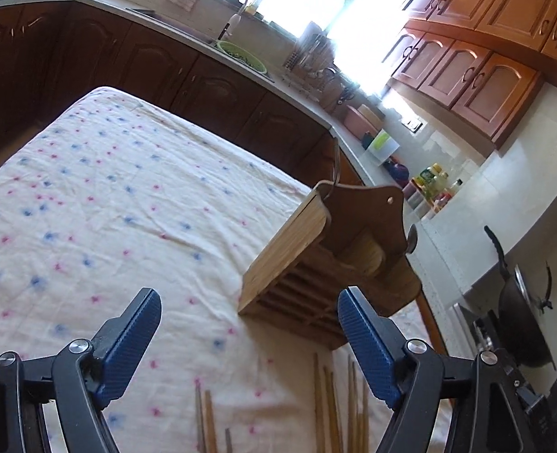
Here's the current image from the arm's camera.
distance from camera to the surface at (390, 11) = 1.460 m
distance from camera to the surface at (470, 93) = 0.910 m
measured depth of the surface at (252, 159) = 0.533 m
the surface at (456, 340) distance from viewpoint = 0.483 m
